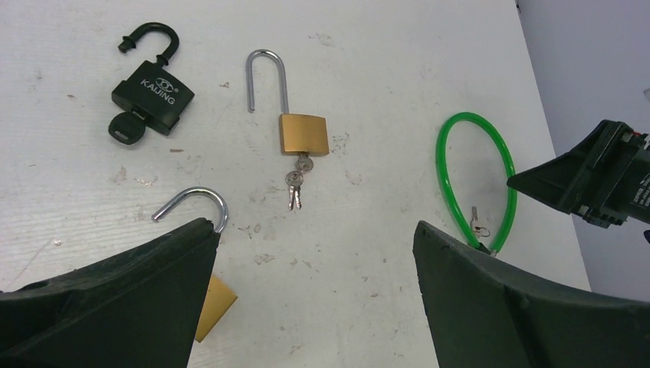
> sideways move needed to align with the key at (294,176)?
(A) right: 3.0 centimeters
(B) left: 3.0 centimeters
B
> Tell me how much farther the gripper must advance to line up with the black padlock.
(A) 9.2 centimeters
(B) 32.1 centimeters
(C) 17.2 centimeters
C
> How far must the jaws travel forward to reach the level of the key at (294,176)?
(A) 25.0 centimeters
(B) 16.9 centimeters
B
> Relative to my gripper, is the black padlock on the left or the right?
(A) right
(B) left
B
